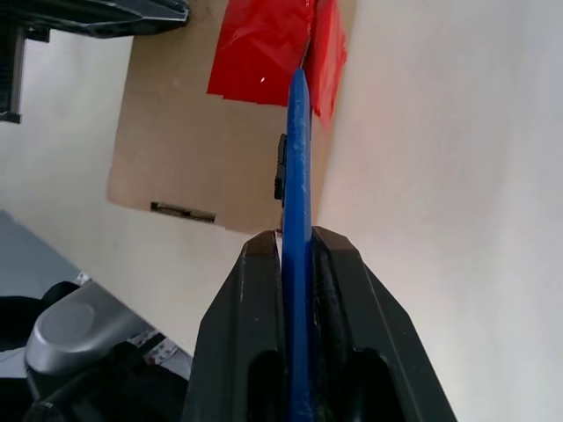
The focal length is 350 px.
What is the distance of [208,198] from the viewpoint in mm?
142

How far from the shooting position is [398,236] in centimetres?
18.9

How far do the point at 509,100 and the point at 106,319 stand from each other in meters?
0.446

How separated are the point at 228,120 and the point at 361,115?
90 millimetres

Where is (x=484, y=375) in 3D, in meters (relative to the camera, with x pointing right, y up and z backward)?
(0.106, -0.085, -0.174)

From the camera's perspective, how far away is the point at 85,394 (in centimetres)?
35.9

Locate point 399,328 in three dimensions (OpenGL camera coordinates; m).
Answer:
(0.022, -0.021, -0.061)

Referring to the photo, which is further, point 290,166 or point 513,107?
point 513,107

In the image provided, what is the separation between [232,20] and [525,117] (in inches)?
5.95

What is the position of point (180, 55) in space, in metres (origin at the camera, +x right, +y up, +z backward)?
(-0.040, 0.066, -0.148)

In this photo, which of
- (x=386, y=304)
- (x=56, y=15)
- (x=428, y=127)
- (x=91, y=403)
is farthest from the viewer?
(x=91, y=403)

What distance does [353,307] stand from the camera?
0.203 ft

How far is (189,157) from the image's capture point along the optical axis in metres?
0.145

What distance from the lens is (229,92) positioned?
0.461 feet

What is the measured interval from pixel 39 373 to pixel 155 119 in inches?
14.63

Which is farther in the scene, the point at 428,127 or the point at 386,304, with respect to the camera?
the point at 428,127

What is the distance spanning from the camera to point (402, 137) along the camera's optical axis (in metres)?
0.191

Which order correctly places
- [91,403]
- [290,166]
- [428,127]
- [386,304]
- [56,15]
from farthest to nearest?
[91,403]
[428,127]
[56,15]
[290,166]
[386,304]

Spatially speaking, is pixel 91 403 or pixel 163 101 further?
pixel 91 403

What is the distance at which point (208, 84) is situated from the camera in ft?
0.470

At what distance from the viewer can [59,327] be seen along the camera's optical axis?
395mm

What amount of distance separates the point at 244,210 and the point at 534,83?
0.161m

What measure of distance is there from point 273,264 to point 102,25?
0.131 meters
